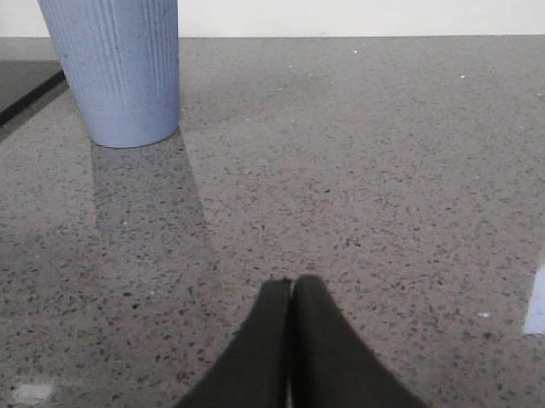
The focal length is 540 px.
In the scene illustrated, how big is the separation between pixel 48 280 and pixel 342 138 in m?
0.188

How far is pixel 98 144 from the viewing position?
0.344m

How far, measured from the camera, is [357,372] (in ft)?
0.258

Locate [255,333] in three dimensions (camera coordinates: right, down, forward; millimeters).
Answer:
(-3, 21, 90)

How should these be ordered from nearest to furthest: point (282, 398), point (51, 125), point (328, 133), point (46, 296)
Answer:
point (282, 398) → point (46, 296) → point (328, 133) → point (51, 125)

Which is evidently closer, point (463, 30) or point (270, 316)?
point (270, 316)

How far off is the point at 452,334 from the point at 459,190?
0.342ft

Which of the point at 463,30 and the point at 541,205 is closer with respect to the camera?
the point at 541,205

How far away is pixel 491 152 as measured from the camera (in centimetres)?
31.5

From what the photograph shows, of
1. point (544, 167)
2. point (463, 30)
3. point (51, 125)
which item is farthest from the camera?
point (463, 30)

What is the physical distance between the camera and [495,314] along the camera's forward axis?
20.3cm

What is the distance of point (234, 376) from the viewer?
0.257ft

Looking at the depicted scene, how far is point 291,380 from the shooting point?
0.102 metres

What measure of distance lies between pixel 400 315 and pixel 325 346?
127mm

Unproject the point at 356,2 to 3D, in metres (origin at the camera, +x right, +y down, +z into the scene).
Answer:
(0.082, -0.197, 0.518)

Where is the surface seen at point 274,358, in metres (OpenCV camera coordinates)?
(0.000, 0.023, 0.083)

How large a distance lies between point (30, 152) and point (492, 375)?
0.286 meters

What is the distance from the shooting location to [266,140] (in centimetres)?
34.0

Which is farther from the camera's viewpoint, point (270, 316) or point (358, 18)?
point (358, 18)

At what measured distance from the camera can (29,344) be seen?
20.4 cm

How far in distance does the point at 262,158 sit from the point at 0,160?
0.156 metres

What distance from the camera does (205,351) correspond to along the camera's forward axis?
19.6 centimetres

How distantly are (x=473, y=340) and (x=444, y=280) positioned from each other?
32mm
